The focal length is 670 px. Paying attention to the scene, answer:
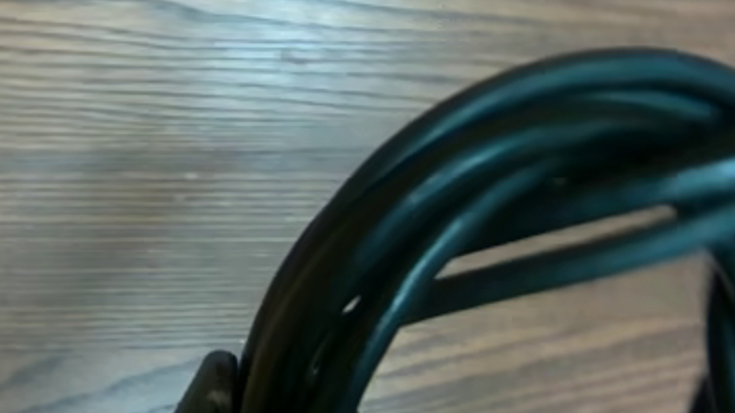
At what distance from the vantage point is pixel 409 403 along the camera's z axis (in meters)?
0.34

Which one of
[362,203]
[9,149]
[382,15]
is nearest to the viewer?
[362,203]

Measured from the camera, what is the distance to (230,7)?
0.29 meters

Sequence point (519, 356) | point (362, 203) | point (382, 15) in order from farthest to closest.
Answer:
point (519, 356)
point (382, 15)
point (362, 203)

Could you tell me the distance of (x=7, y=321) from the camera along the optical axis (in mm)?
282

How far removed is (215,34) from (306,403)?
0.792 feet

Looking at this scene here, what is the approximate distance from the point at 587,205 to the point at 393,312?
2.7 cm

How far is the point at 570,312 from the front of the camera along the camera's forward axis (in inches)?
14.03

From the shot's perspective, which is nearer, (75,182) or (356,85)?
(75,182)

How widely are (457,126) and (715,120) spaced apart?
31 millimetres

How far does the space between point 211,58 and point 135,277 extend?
0.10 m

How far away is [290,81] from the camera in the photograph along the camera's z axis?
303mm

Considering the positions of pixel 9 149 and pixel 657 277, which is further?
pixel 657 277

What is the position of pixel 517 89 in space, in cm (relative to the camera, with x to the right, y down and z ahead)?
(1.8, -1.4, 8.3)

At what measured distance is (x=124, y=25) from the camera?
27.9 cm

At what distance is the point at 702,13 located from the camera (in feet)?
1.17

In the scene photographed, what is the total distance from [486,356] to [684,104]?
27.6 centimetres

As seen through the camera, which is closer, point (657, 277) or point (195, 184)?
point (195, 184)

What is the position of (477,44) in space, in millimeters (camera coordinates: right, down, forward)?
(52, -78, 325)

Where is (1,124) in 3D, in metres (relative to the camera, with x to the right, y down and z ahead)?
(-0.158, -0.035, 0.271)

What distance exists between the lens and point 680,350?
376 millimetres

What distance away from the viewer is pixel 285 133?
305mm
